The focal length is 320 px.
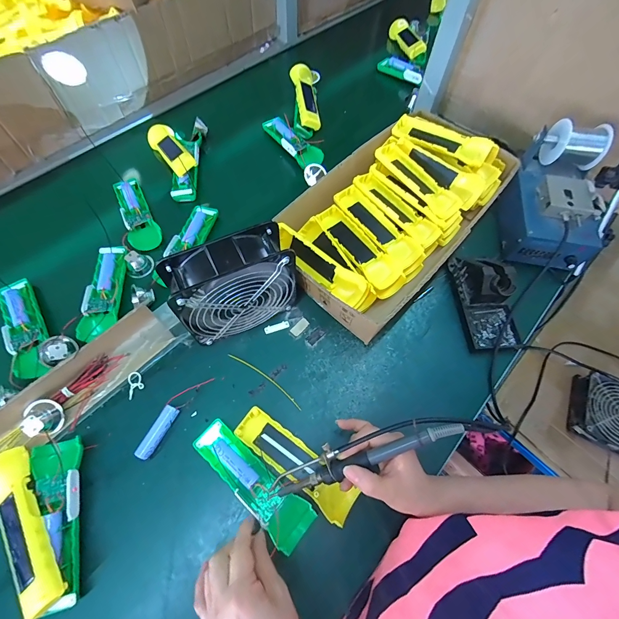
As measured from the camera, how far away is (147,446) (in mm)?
387

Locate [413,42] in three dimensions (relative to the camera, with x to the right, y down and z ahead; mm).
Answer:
(274, -706, 842)

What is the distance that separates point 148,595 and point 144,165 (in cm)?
84.5

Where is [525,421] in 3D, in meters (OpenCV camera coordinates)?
(0.418, 0.216, 0.617)

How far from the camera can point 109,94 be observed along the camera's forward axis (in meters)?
0.654

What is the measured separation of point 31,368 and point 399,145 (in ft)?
2.155

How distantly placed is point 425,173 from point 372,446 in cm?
44.2

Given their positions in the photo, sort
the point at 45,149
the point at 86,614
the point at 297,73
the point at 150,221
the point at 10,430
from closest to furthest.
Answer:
the point at 86,614 → the point at 10,430 → the point at 150,221 → the point at 45,149 → the point at 297,73

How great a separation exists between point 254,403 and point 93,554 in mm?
233

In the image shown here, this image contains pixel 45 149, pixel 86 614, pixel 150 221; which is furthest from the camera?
pixel 45 149

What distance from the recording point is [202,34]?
0.727m

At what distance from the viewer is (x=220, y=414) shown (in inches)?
16.66

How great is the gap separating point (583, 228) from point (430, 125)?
0.997 feet

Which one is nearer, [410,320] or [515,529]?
[515,529]

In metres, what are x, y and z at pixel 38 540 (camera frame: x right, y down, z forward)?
(-0.276, 0.235, 0.324)

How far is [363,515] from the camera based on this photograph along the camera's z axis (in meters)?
0.389

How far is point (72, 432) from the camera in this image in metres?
0.403

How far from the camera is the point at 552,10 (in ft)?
1.637

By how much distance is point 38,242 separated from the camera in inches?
29.00

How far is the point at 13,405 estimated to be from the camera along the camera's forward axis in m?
0.383

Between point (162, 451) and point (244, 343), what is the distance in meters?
0.170

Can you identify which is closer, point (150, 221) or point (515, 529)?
point (515, 529)

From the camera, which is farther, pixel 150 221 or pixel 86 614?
pixel 150 221
